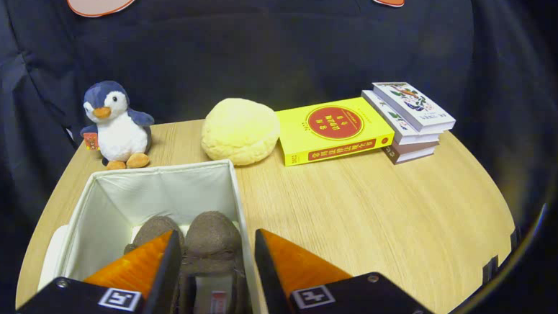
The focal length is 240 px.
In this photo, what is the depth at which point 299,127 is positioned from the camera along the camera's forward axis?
553 millimetres

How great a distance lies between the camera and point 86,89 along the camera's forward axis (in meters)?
0.575

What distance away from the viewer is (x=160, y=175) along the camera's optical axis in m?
0.269

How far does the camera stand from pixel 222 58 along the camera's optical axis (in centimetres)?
60.4

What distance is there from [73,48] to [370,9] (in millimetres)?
974

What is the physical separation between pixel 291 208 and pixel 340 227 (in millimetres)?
101

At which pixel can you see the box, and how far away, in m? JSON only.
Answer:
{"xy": [153, 178], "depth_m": 0.270}

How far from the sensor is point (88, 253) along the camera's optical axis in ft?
0.630

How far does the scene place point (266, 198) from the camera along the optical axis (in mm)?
438

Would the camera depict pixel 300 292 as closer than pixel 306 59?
Yes

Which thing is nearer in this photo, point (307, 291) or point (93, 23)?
point (307, 291)

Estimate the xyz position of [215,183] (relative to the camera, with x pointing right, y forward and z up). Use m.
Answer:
(-0.080, 0.294, -0.040)

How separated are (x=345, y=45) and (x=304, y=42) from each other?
0.458 ft

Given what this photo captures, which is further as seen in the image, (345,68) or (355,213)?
(345,68)

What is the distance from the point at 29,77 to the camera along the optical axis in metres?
0.406

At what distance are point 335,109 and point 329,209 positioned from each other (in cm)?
30.7

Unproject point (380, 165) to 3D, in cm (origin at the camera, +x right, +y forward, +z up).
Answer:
(24.6, 53.3, -2.7)

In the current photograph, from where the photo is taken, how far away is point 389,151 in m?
0.555
